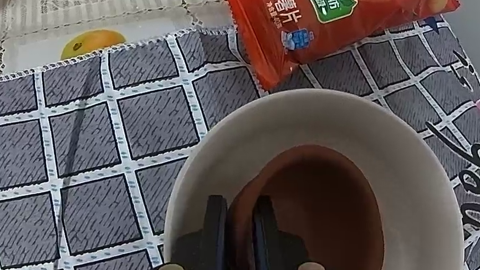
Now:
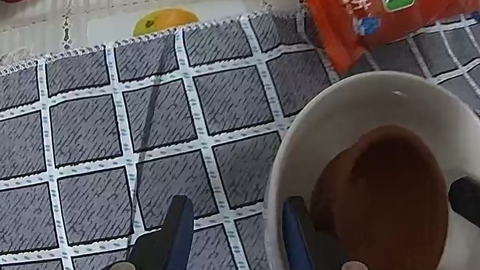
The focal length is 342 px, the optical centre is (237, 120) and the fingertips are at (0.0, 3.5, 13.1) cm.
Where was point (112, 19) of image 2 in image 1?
[44, 42]
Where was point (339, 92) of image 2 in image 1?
[251, 113]
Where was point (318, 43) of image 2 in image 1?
[248, 60]
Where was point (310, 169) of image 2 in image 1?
[225, 194]
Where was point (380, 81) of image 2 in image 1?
[297, 99]
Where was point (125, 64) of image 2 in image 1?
[52, 89]
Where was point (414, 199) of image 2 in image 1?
[344, 219]
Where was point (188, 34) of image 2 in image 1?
[113, 56]
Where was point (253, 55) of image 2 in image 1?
[179, 75]
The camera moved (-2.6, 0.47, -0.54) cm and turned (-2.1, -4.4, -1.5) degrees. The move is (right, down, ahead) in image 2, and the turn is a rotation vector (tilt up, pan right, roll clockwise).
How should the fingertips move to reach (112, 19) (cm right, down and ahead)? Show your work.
Match in image 1: (44, 42)
Lens distortion: too large to triangulate
Estimated depth ~ 18.9 cm
Right of the camera ~ -7.5 cm
Down from the camera ~ -6.1 cm
Offset = (right, down, depth) - fingertips = (-7.5, -6.1, 18.9) - (0.0, 3.5, 13.1) = (-7.5, -9.6, 5.8) cm
Between the fingers? no
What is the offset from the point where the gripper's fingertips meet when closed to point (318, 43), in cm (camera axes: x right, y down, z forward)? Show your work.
Match in image 1: (248, 60)
Lens distortion: small
With the camera's turn undone = (248, 60) rotated by (2.1, 4.4, 1.5) degrees = (276, 47)
Shift in x = 276 - 318 = -42 px
Pixels from centre = 276 - 237 = 39 px
Depth = (focal length * move right - pixels from centre * move ahead) / shift = (342 * (-2.6) - 39 * (-0.54)) / (-42) = (-889.2 - (-21.06)) / (-42) = -868.14 / (-42) = 20.7 cm
Right of the camera ~ 5.1 cm
Down from the camera ~ -4.8 cm
Offset = (right, down, depth) - fingertips = (5.1, -4.8, 20.7) - (0.0, 3.5, 13.1) = (5.1, -8.3, 7.6) cm
Between the fingers? no
